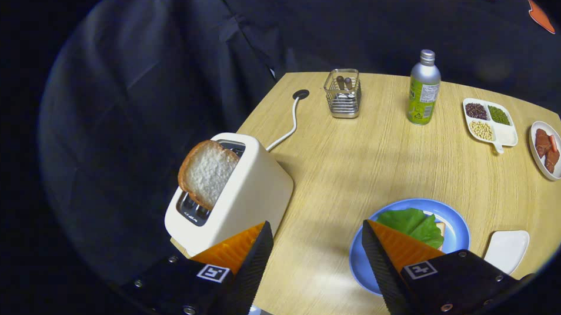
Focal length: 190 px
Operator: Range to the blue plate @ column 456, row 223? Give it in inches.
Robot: 7.6in
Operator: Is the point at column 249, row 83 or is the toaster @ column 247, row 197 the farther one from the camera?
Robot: the point at column 249, row 83
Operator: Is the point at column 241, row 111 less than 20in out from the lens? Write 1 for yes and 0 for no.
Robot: 0
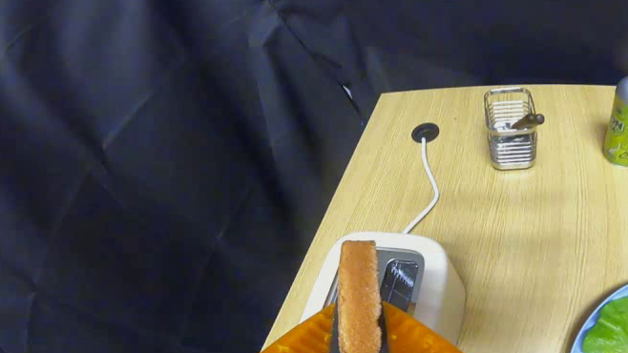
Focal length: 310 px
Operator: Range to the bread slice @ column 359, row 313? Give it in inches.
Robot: 4.2in
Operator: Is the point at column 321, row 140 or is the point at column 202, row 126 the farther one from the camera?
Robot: the point at column 321, row 140
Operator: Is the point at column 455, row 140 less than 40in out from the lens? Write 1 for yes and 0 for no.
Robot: 1
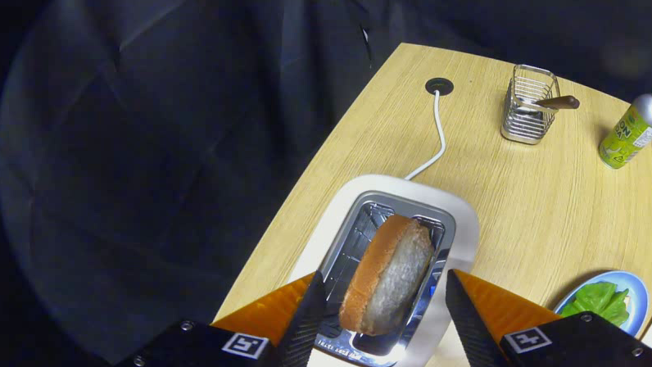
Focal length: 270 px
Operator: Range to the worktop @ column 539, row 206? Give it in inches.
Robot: 11.5in
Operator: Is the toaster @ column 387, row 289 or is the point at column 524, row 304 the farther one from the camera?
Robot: the toaster @ column 387, row 289
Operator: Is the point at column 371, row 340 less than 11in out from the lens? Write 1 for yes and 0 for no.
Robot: 1
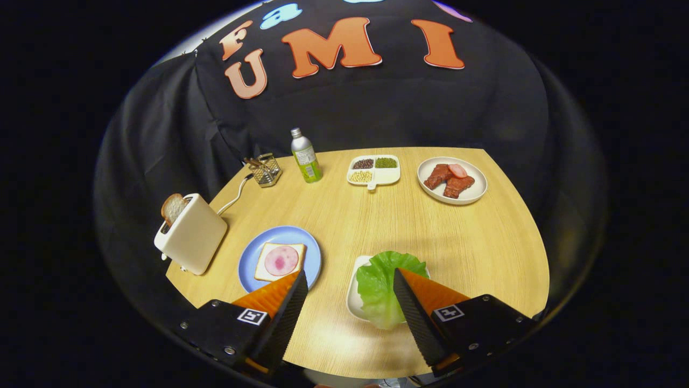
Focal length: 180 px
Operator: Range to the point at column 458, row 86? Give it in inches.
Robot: 15.6in
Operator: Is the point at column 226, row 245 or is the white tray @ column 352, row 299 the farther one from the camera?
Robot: the point at column 226, row 245
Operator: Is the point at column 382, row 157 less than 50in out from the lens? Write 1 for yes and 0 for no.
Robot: 1
